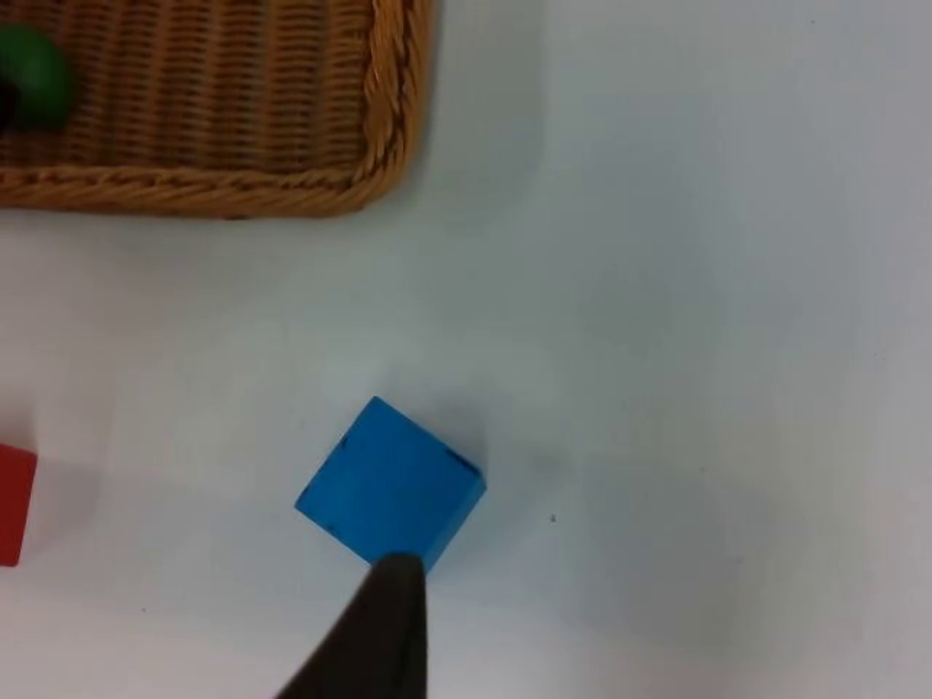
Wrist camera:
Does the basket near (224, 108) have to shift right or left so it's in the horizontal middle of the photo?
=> right
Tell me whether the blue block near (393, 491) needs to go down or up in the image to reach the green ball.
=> up
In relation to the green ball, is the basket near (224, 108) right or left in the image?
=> right
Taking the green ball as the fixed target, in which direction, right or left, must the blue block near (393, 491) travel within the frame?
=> left
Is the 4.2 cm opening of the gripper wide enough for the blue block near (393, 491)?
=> nope
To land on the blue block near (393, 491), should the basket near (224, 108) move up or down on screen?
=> down
